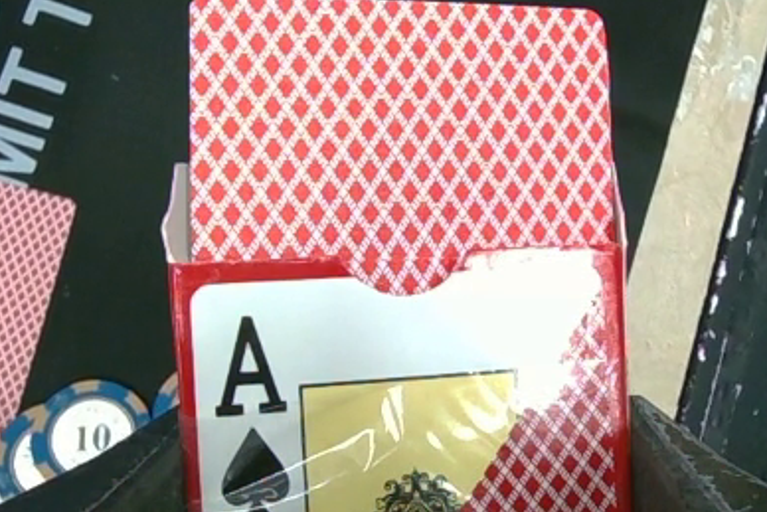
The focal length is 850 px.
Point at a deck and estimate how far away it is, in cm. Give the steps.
Location: (396, 135)
Endpoints: (190, 138), (611, 151)
Size in the image = √((611 - 190)² + (151 - 138)²) = 421 px
Physical size ≈ 6.1 cm
Distance = focal length · physical size / size in the image = 850 · 6.1 / 421 = 12.3 cm
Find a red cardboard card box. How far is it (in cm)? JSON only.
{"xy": [408, 461], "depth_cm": 11.7}
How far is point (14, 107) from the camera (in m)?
0.30
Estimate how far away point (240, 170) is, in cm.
11.7
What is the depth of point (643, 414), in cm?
12.5
